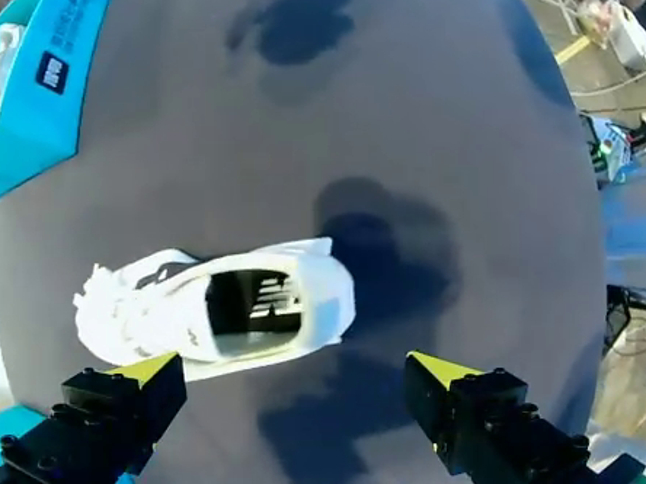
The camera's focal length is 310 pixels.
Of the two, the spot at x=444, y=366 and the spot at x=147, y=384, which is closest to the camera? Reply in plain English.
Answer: The spot at x=147, y=384 is in front.
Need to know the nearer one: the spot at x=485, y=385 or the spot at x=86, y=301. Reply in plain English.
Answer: The spot at x=485, y=385 is closest.
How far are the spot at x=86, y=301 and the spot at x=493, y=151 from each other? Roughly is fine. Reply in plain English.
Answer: Roughly 43 centimeters.
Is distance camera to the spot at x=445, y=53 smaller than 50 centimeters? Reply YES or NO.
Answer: YES.
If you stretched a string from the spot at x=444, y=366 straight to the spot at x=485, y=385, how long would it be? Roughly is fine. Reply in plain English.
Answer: Approximately 2 centimeters.
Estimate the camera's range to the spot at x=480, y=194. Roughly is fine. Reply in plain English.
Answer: It's roughly 27 centimeters from the lens.
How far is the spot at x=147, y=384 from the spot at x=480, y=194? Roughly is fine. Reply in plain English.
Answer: Approximately 29 centimeters.
